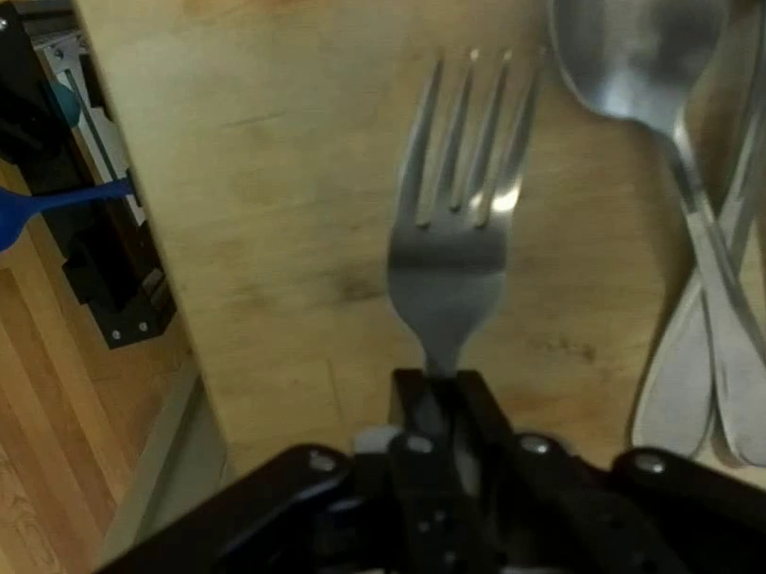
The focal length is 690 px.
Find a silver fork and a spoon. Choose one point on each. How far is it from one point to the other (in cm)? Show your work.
Silver fork: at (449, 275), depth: about 16.3 cm
Spoon: at (642, 56), depth: about 15.2 cm
Gap across the image: about 6.2 cm
Depth gap = 16.3 - 15.2 = 1.1 cm
Distance = sqrt(gap across the image^2 + depth gap^2) = sqrt(6.2^2 + 1.1^2) = 6.3 cm
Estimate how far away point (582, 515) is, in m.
0.099
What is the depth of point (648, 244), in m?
0.182
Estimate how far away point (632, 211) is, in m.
0.178
